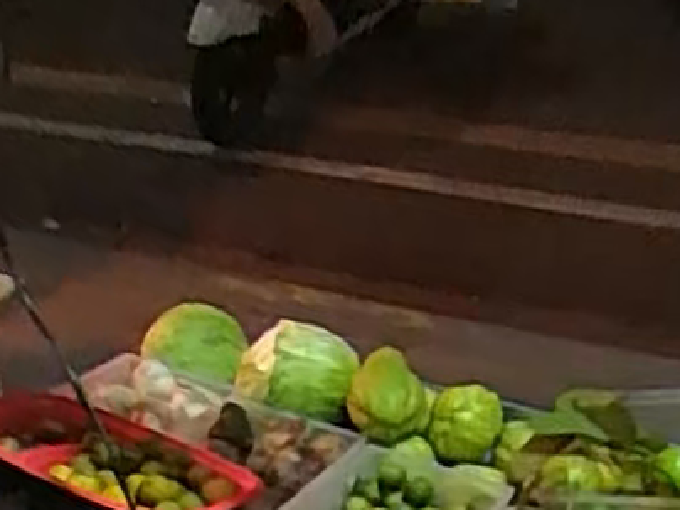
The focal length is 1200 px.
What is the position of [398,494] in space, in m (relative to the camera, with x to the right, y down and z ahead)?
(0.045, 0.186, 0.929)

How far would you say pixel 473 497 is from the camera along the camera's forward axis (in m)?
0.932

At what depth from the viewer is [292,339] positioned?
102.5cm

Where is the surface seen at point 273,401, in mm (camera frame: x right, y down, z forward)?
(-56, 124, 1008)

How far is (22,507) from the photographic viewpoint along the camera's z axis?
78.2cm

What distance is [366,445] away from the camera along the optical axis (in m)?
0.958

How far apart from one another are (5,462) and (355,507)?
0.946 ft

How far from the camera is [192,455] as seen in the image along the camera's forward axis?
2.780ft

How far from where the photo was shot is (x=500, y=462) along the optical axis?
0.977 m

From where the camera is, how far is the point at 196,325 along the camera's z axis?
3.553 ft

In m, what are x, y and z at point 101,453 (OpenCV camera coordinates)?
(-0.161, 0.135, 0.798)

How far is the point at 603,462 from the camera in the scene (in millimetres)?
937

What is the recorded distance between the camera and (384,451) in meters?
0.957
